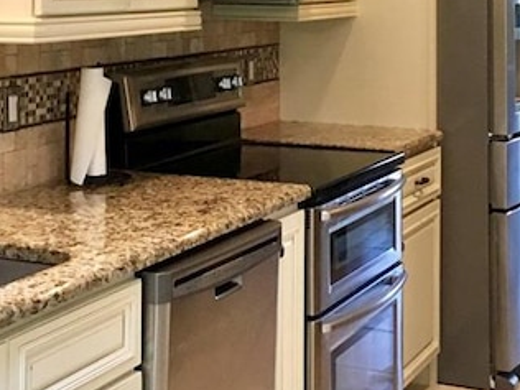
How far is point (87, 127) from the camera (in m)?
3.100
